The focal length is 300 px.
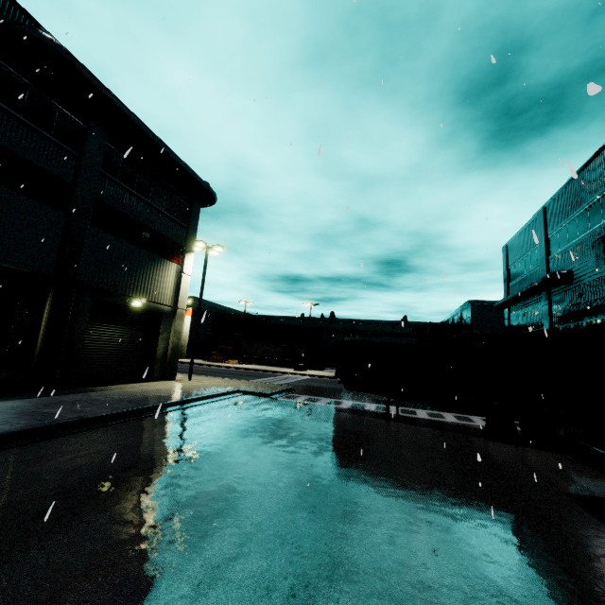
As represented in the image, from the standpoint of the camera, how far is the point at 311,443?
9.49 metres

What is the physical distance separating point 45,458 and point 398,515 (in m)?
7.57

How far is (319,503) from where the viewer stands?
5.72 metres

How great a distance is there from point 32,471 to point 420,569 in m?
7.31

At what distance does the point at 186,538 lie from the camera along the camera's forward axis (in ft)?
14.3

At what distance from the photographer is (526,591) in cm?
386

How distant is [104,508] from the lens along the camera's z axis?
498 centimetres

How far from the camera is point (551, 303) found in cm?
2173

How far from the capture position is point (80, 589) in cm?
335

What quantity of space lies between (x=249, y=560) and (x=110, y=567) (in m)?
1.68

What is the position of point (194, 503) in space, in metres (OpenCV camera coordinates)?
(-1.92, 3.56, 5.36)

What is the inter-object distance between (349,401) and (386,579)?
626 inches

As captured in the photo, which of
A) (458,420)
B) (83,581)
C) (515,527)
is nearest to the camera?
(83,581)

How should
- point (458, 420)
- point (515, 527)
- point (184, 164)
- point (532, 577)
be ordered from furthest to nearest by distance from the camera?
point (184, 164) → point (458, 420) → point (515, 527) → point (532, 577)

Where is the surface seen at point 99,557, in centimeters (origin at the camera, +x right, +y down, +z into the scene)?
(-259, 325, 386)

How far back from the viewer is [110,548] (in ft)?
13.2

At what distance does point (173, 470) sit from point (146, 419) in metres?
5.04

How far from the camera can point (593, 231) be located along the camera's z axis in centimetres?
1742

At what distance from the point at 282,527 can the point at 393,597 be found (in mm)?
1894

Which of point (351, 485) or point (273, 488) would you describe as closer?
point (273, 488)

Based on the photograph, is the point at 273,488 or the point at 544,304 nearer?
the point at 273,488

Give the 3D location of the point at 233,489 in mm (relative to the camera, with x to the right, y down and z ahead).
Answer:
(-1382, 3713, 6016)
